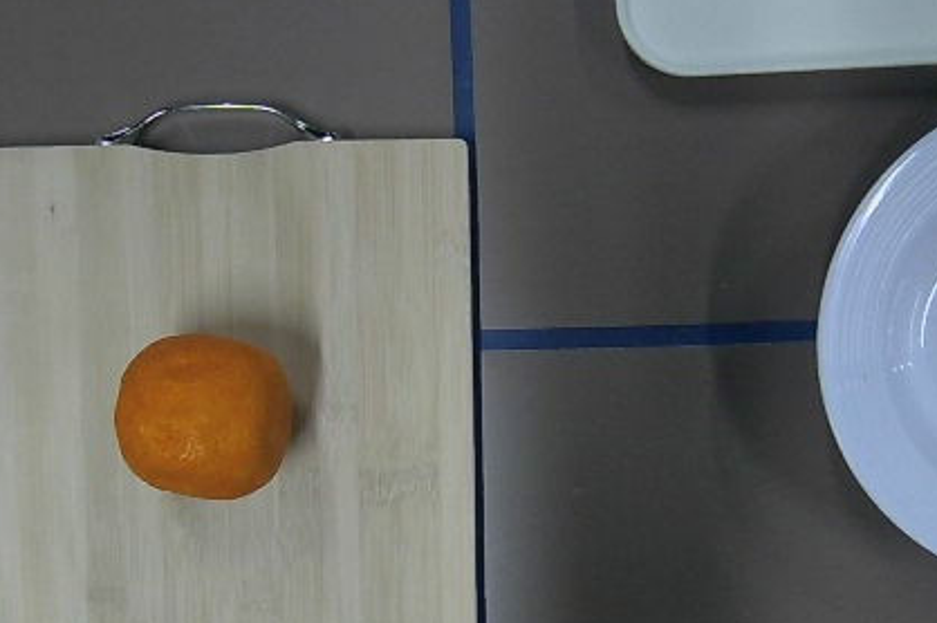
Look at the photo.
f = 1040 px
the orange distance from viewpoint (millimeters) = 427
estimated width of the orange (millimeters) = 74
